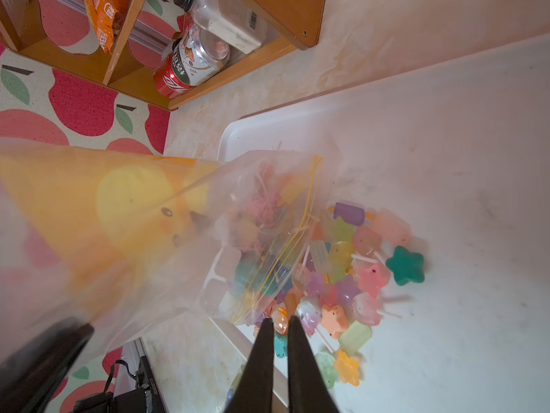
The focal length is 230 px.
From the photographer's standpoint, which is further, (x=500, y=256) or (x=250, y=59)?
(x=250, y=59)

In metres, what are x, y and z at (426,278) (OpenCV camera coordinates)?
(0.099, 0.044, 0.152)

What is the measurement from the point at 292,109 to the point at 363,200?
5.35 inches

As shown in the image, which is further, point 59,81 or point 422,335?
point 59,81

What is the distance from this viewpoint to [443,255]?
0.146 meters

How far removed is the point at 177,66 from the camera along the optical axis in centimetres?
39.4

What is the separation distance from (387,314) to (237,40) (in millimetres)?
326

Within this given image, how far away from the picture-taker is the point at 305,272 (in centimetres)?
21.6

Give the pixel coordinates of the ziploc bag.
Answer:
[107,214]

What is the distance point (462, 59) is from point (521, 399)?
0.181 m

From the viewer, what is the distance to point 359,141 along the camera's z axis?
0.652 ft

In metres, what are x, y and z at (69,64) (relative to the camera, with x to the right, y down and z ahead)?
(-0.409, -0.263, 0.455)

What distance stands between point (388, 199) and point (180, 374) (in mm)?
443

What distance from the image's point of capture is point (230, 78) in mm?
363

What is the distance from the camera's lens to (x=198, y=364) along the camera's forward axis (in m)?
0.368

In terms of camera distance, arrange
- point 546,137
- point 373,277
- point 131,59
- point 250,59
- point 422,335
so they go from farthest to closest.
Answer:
1. point 131,59
2. point 250,59
3. point 373,277
4. point 422,335
5. point 546,137

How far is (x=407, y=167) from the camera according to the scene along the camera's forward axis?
16.8 cm

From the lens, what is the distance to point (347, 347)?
0.187 m
